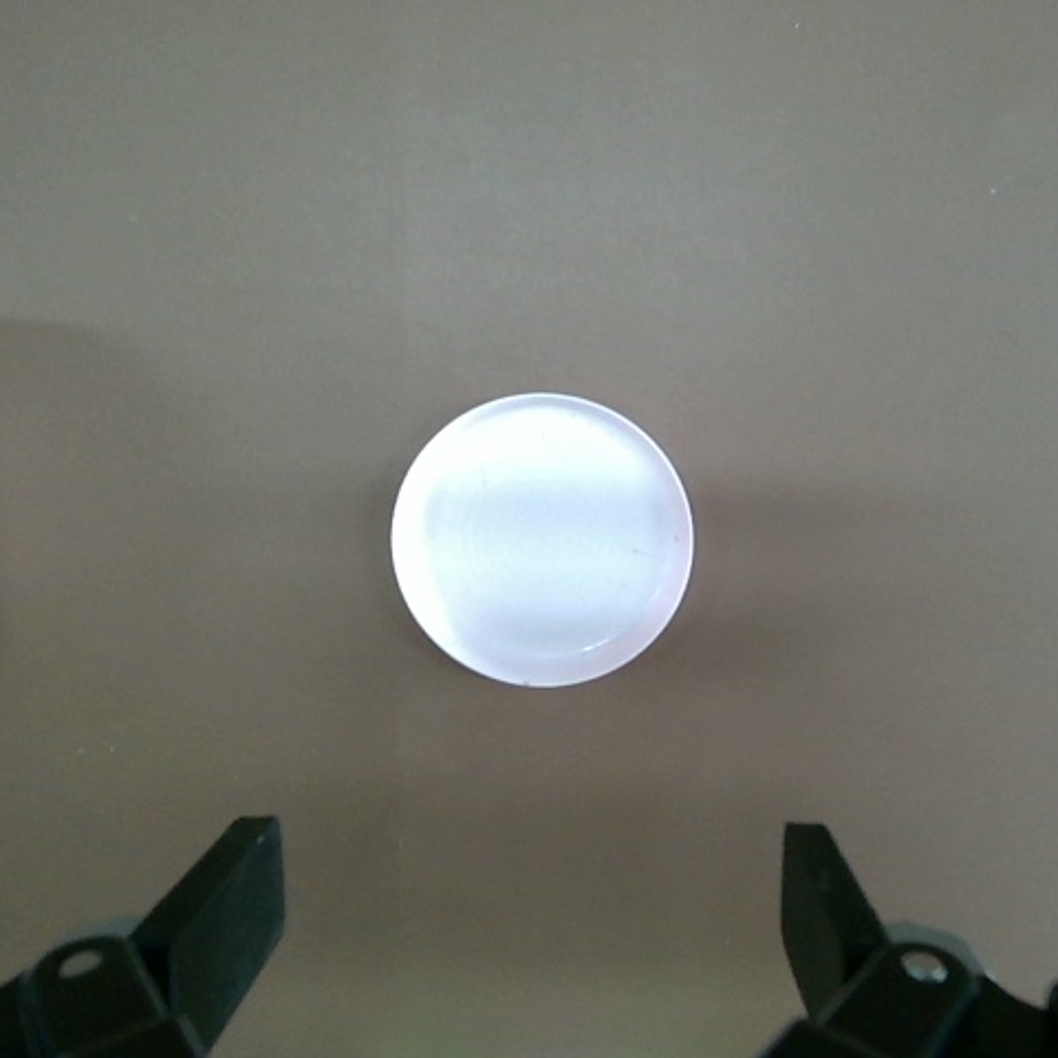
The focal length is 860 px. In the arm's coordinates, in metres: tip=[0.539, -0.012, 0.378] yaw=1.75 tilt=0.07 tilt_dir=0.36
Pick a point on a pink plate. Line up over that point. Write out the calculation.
Pink plate: pixel (545, 541)
Where the gripper would land: (566, 515)
Gap right in the picture ≈ -0.013 m
Gap up in the picture ≈ -0.017 m
Picture right, in the arm's axes = (cos(yaw), sin(yaw)) = (cos(1.75), sin(1.75)) = (-0.178, 0.984)
Picture up, in the arm's axes = (-sin(yaw), cos(yaw)) = (-0.984, -0.178)
Move = gap right · picture right + gap up · picture up = -0.013 · (-0.178, 0.984) + (-0.017) · (-0.984, -0.178) = (0.019, -0.010) m
Goal = tip + move = (0.539, -0.012) + (0.019, -0.010) = (0.558, -0.022) m
Distance to move = √(0.019² + (-0.010)²) = 0.021 m
Already lined up (within 0.02 m)? 0.021 ≥ 0.02, so no
